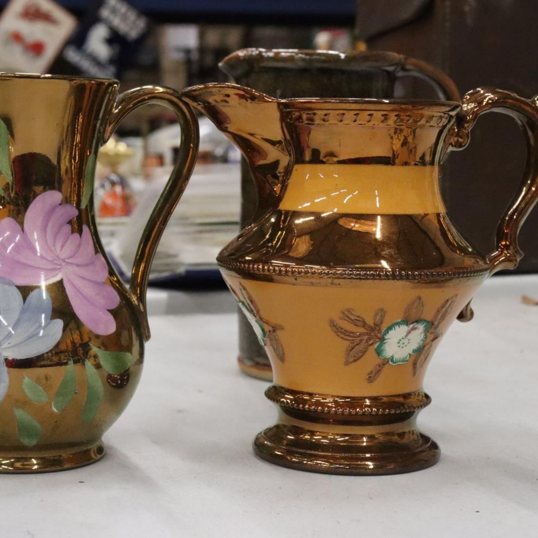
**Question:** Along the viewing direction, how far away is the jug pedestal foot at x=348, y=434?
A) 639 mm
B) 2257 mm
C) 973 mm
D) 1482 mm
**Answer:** A

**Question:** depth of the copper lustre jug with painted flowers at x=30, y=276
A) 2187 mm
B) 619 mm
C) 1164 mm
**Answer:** B

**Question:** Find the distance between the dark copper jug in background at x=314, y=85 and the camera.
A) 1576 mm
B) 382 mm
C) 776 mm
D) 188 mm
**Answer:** C

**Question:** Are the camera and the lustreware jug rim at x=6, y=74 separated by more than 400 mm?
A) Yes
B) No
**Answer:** A

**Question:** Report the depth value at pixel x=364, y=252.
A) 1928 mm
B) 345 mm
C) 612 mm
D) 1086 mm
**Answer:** C

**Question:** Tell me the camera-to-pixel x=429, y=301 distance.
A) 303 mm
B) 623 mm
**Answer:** B

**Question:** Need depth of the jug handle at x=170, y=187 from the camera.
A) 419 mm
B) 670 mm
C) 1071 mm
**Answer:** B

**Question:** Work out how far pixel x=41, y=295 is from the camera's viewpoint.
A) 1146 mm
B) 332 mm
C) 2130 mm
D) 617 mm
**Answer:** D

